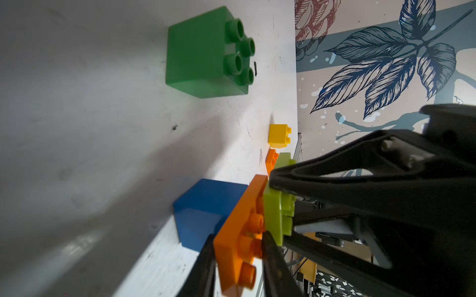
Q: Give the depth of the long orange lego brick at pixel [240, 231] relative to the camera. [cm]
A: roughly 7.6cm
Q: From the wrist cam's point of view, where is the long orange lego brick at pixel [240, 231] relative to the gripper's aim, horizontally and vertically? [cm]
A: 0.1cm to the right and 2.1cm up
